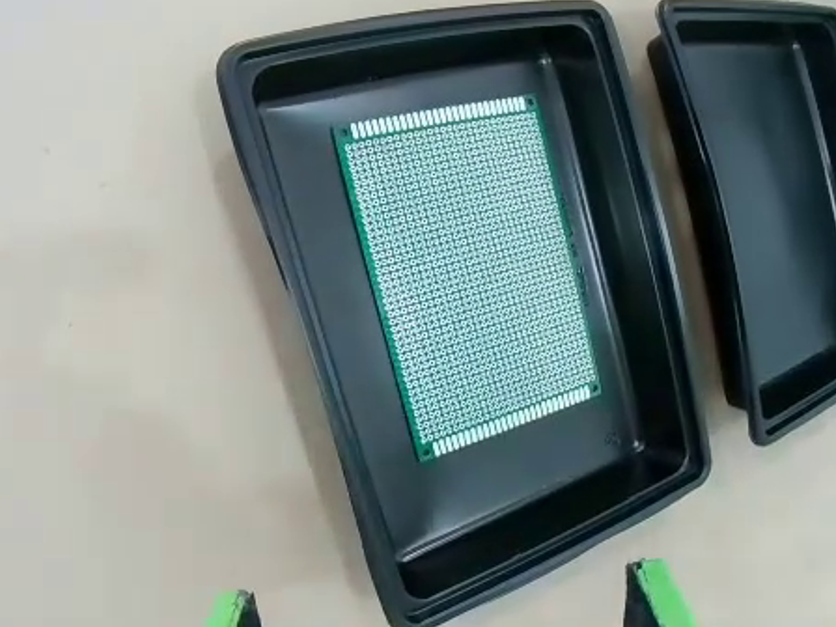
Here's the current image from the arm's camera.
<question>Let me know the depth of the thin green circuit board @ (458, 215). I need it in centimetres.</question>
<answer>22.7 centimeters</answer>
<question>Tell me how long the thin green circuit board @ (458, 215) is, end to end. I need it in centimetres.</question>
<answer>11.6 centimeters</answer>
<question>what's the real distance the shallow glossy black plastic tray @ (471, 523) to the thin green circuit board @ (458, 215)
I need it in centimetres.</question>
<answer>10.9 centimeters</answer>
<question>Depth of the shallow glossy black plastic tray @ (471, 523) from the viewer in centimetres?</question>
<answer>24.1 centimeters</answer>
